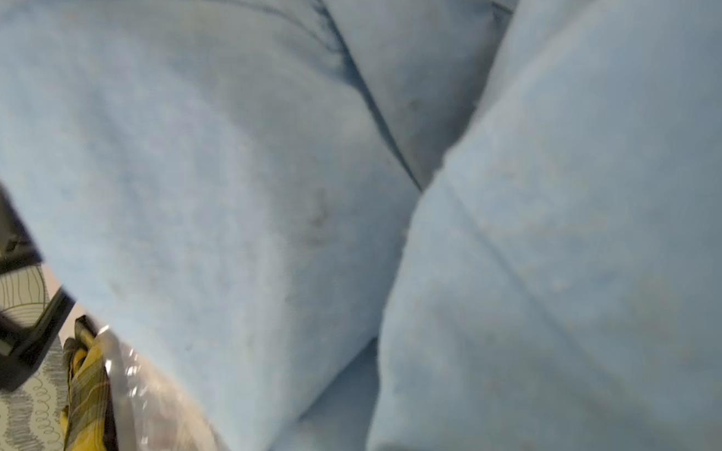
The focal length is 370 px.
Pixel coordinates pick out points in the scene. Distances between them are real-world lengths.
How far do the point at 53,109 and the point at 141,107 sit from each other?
0.014 metres

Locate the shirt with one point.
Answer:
(399, 153)

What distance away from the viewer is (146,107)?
6.1 cm

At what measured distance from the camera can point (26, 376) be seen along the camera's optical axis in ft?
0.742

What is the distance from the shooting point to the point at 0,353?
216 mm

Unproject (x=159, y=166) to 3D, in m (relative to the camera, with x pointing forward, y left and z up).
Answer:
(0.064, 0.031, 0.008)

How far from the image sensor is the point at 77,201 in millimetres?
67

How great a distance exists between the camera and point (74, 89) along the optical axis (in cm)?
6.3

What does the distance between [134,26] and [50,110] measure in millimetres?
19

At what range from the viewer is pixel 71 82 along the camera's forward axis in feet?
0.205

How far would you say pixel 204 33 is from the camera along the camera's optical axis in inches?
2.34

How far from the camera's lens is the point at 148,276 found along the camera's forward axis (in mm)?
66

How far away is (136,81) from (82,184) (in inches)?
0.75

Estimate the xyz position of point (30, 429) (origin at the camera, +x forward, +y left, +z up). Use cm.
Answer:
(63.1, 50.9, -30.0)
